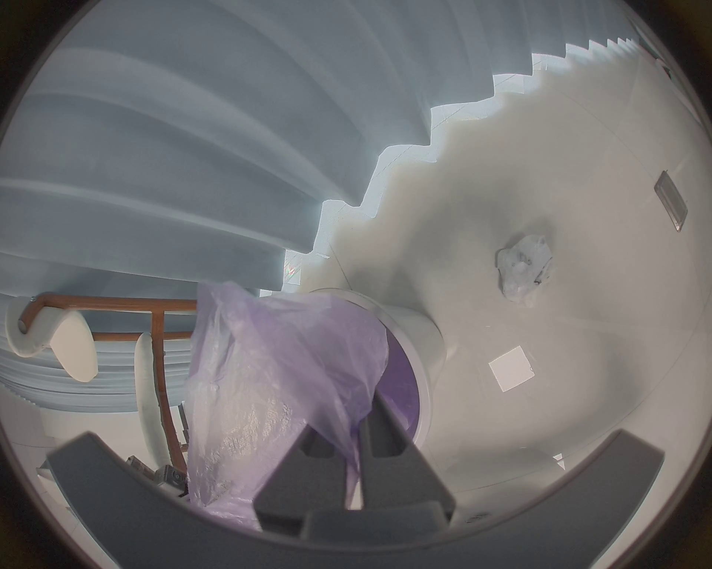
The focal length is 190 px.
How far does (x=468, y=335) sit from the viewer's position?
0.319 metres

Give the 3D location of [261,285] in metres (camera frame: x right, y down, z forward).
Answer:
(-0.280, -0.004, 0.543)

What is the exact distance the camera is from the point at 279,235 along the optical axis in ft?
1.432

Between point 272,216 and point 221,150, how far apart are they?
18.1 cm

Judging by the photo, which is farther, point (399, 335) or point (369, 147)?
point (369, 147)

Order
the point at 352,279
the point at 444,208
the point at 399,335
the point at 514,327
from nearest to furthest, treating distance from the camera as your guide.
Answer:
the point at 399,335, the point at 514,327, the point at 444,208, the point at 352,279

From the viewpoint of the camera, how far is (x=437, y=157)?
37.1 centimetres

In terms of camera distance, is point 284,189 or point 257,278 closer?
point 284,189

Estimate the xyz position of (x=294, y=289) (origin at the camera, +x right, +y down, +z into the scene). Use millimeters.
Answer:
(-197, 10, 613)

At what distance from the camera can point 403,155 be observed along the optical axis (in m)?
0.421

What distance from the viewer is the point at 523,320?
265 mm

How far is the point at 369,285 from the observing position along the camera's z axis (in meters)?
0.452

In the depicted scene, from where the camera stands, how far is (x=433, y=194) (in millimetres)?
377

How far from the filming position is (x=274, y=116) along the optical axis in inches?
8.44

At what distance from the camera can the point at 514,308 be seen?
276 millimetres

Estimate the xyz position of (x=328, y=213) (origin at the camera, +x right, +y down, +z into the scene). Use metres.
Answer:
(-0.079, -0.219, 0.552)

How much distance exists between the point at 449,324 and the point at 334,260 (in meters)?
0.331

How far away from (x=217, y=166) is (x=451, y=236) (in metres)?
0.480

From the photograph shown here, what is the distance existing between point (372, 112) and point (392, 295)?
1.298 ft

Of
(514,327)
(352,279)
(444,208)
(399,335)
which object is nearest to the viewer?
(399,335)

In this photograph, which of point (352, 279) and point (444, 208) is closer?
point (444, 208)

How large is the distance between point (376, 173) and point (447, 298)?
365 millimetres

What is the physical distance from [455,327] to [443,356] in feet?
0.193
